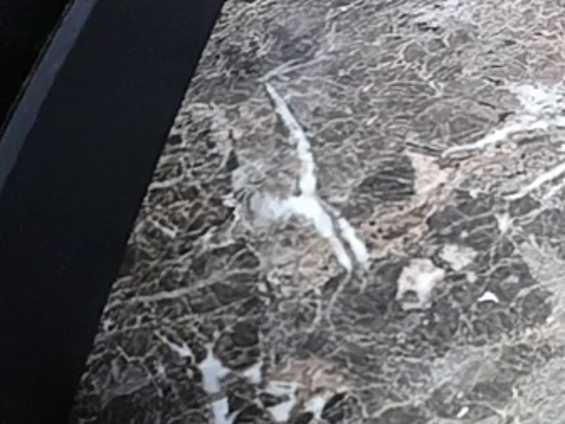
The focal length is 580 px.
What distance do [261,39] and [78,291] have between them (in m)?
0.11

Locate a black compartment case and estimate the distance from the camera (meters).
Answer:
(64, 194), 0.128 meters

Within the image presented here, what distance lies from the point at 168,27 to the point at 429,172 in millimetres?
93

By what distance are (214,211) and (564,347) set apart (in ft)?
0.39

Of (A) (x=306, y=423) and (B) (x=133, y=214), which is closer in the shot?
(A) (x=306, y=423)

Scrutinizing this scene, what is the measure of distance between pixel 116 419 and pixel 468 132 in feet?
0.47

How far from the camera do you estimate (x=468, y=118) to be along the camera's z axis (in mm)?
190

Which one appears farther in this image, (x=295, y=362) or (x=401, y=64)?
(x=401, y=64)

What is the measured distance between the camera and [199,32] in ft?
0.63

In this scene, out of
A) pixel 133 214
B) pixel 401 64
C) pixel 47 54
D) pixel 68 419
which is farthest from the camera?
pixel 401 64

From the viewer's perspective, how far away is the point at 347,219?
0.582ft

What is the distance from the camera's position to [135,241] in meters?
0.18

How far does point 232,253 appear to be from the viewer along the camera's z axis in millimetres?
174

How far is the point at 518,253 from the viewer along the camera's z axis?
6.76 inches

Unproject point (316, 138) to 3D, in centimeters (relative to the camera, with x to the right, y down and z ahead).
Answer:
(1.1, -2.4, 18.8)

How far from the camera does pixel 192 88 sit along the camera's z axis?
19.7cm

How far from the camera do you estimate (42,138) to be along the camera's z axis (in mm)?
112

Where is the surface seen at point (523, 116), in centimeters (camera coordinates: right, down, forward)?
(8.5, -3.3, 18.9)
